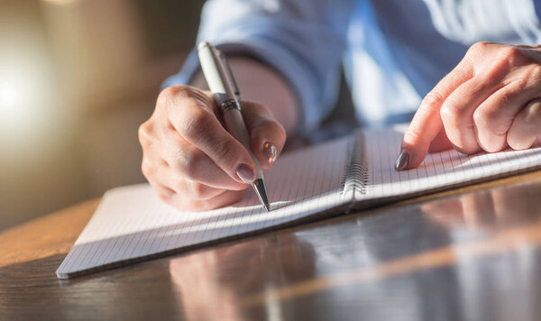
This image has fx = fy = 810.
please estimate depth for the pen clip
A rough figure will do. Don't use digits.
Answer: fifty-four centimetres
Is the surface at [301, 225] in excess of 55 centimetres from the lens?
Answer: no
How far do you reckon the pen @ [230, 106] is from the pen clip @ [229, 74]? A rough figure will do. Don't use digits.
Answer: five centimetres
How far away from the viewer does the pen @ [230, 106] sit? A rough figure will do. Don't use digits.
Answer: forty-nine centimetres
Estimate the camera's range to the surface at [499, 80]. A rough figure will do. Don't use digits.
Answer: forty-four centimetres
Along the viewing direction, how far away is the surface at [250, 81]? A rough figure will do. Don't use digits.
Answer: seventy centimetres
